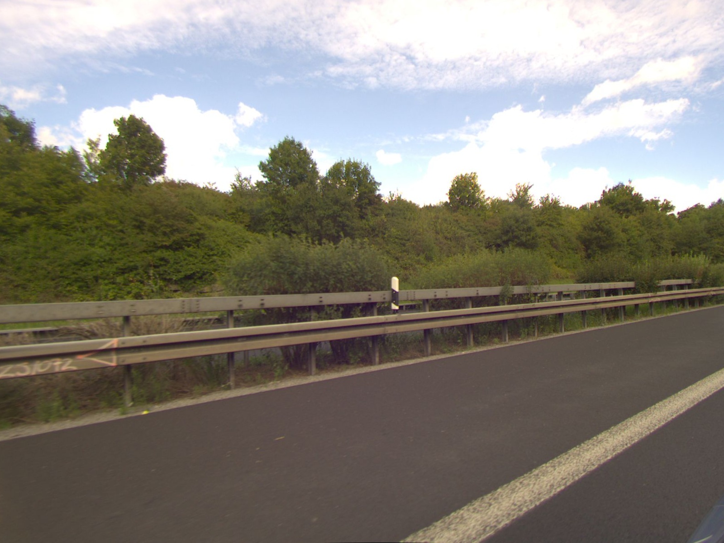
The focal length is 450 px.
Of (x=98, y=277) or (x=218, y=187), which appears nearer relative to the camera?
(x=98, y=277)

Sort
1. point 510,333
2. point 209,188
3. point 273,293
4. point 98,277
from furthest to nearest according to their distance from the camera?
point 209,188 > point 98,277 > point 510,333 > point 273,293

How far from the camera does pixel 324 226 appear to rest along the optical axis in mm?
34978

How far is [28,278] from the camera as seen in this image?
1028 inches

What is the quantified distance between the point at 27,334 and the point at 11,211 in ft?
91.2

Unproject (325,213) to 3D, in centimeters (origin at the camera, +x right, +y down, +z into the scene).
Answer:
(-275, -422, 3397)

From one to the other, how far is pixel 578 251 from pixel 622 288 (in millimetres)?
45243

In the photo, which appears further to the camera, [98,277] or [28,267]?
[98,277]

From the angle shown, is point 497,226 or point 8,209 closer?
point 8,209

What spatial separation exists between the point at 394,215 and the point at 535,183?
80.4ft

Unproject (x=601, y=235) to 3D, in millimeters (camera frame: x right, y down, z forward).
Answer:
(30356, -4370, 55456)

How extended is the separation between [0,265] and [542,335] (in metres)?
28.4

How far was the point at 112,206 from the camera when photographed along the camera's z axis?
30.3m

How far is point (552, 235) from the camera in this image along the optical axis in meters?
56.6

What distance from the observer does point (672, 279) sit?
16.8m

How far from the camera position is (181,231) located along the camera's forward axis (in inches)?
1220

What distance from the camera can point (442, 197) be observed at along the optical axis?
172 ft

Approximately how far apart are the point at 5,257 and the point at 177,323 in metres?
25.4

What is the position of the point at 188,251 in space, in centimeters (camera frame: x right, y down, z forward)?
(-1176, -130, 3105)

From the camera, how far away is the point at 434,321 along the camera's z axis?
27.5ft

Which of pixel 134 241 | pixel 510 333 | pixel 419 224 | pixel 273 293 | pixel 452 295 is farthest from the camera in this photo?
pixel 419 224

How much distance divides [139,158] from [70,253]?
30.5 ft

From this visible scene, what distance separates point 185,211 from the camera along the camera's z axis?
30666 millimetres
